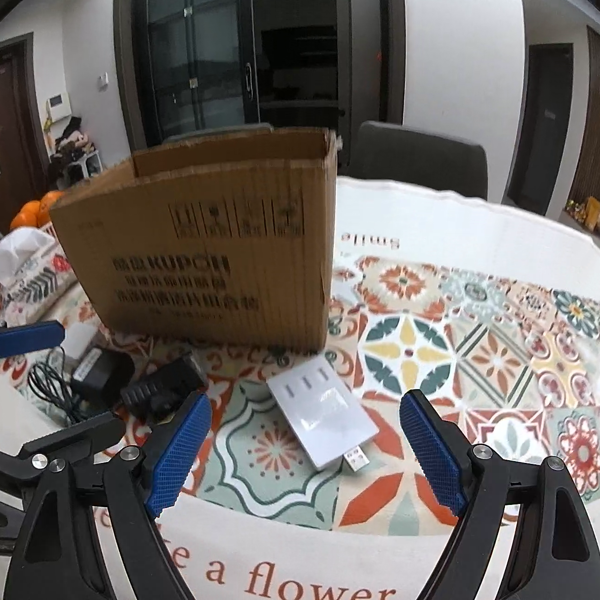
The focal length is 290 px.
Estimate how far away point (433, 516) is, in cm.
13.7
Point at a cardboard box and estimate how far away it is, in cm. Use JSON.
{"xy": [208, 240], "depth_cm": 16.5}
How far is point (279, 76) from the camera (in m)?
2.284
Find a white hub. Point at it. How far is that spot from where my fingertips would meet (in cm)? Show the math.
Where the fingertips would meet: at (306, 396), depth ≈ 12.9 cm
White hub: at (323, 413), depth ≈ 18.0 cm
Forward = object depth − fingertip depth = 18.0 − 12.9 = 5.1 cm
Right of the fingertips ≈ 1.2 cm
Down from the fingertips ≈ 2.6 cm
Straight-line distance = √(forward² + right² + down²) = √(5.1² + 1.2² + 2.6²) = 5.8 cm
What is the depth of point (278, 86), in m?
2.389
